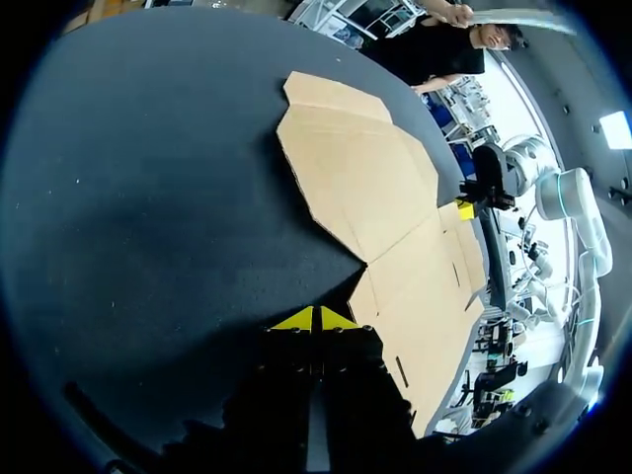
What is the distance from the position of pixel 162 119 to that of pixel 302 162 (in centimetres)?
9.4

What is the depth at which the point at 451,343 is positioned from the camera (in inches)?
8.10

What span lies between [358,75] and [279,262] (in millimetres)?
330

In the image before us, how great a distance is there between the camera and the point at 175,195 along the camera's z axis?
8.3 cm

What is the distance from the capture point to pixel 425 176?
0.861 feet

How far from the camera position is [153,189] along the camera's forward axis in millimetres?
76

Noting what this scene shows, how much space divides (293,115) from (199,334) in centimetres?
15.5

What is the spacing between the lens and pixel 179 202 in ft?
0.275

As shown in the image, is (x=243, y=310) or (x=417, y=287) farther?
(x=417, y=287)

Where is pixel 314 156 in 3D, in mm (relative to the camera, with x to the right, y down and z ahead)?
(-2, -53, 139)

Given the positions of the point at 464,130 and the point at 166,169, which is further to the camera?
the point at 464,130

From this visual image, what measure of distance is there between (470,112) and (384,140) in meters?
4.666

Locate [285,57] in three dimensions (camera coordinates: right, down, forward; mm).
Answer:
(-35, -193, 169)

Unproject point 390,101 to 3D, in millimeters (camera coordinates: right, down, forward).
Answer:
(132, -239, 310)

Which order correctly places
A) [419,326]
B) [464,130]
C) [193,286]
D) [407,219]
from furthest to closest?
1. [464,130]
2. [407,219]
3. [419,326]
4. [193,286]

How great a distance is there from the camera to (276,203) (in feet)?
0.382

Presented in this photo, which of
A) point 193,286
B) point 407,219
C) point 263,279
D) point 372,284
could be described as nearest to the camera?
point 193,286

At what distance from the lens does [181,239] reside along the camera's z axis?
81 mm

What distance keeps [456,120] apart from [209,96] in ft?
14.355

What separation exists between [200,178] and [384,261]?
139 millimetres

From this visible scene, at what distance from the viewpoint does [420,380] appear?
151mm

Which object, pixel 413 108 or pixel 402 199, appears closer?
pixel 402 199

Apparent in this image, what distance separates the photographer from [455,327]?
0.732ft
